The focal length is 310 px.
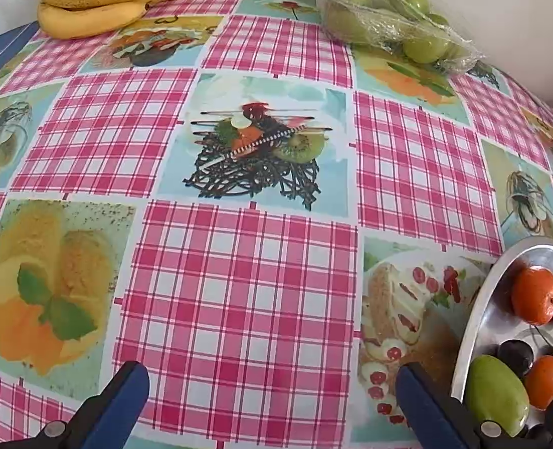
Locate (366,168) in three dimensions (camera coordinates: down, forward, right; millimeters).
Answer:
(-39, 199, 60)

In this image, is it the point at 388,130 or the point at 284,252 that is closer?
the point at 284,252

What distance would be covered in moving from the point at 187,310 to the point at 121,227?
0.209 feet

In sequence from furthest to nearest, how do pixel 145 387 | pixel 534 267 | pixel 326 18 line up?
pixel 326 18 → pixel 534 267 → pixel 145 387

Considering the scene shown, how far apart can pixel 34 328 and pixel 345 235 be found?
0.19m

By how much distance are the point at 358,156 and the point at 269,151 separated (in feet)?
0.20

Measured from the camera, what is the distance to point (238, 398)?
12.9 centimetres

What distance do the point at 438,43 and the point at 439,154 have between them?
137 millimetres

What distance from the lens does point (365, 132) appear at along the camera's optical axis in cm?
21.3

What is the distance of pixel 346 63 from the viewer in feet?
0.82

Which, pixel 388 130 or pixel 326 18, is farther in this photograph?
pixel 326 18

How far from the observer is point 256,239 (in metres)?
0.17

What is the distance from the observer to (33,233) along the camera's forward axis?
0.507 ft

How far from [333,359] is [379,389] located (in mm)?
31

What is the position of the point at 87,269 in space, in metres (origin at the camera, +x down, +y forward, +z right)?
(0.022, 0.149, -0.107)

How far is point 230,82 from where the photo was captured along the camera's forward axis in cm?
22.1

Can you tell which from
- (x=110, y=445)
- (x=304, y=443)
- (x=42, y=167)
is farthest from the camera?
(x=42, y=167)

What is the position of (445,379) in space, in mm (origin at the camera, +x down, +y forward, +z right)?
(85, 143, 100)

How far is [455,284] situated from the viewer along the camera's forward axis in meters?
0.17

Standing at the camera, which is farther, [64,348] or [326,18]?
[326,18]

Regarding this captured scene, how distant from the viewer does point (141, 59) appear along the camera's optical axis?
231mm

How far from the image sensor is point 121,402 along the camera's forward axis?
2.96 inches

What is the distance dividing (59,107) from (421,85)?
1.063ft
